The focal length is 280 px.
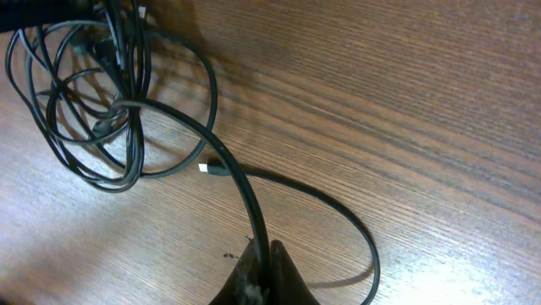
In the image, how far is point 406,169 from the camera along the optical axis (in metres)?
0.157

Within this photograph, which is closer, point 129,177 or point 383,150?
point 383,150

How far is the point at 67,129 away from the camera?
233 mm

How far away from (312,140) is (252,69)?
5.8cm

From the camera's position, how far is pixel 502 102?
13.7cm

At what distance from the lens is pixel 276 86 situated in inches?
6.71

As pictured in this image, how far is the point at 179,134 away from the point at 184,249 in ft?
0.308

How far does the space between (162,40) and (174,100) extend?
41 millimetres

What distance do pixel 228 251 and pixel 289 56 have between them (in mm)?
146

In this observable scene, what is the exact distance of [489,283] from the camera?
0.512ft

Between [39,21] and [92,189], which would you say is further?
[92,189]

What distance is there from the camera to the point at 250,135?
18.2 centimetres

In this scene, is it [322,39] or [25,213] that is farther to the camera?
[25,213]

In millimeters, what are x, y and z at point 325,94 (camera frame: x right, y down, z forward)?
(32, -34, 162)

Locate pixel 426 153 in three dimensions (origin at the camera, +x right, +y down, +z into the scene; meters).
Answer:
(0.086, 0.001, 0.152)

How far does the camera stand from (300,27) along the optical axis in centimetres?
15.9

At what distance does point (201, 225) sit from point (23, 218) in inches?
8.34

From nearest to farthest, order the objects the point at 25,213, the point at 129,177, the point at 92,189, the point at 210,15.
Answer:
the point at 210,15 < the point at 129,177 < the point at 92,189 < the point at 25,213

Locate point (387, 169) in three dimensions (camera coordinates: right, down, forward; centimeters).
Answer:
(6.8, 1.0, 16.0)

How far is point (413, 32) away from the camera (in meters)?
0.142

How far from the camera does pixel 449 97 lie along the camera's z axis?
14.3 centimetres

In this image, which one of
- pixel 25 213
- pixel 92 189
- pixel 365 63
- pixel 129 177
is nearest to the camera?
pixel 365 63

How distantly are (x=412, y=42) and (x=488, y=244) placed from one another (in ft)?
0.389
